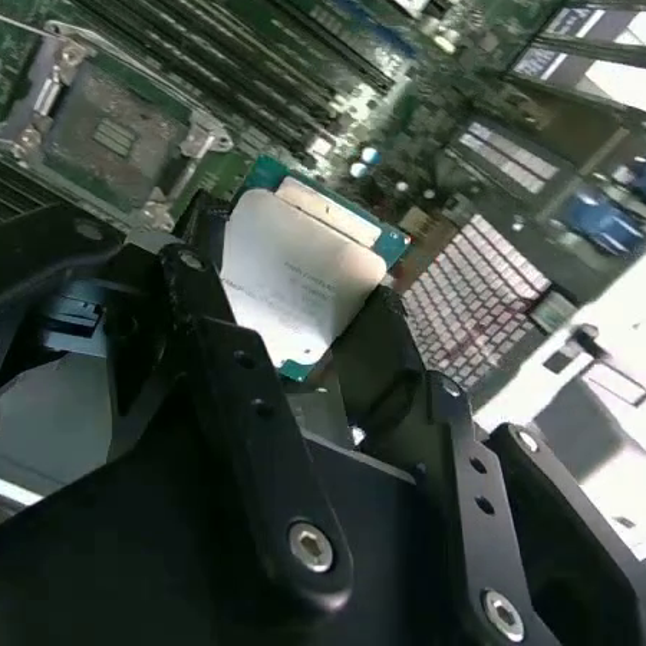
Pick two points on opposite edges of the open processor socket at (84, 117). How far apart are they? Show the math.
Physical span ≈ 9.3 cm
Opposite edges: (23, 81), (188, 180)
Span in the image = sqrt((188 - 23)^2 + (180 - 81)^2) = 192 px
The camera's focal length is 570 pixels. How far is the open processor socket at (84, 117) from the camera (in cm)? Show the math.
Depth = focal length * physical span / span in the image = 570 * 9.3 / 192 = 27.6 cm
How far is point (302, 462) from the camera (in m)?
0.075
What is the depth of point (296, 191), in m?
0.139
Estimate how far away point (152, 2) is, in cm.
26.0
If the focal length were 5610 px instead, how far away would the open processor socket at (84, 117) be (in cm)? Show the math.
Depth = focal length * physical span / span in the image = 5610 * 9.3 / 192 = 271.7 cm
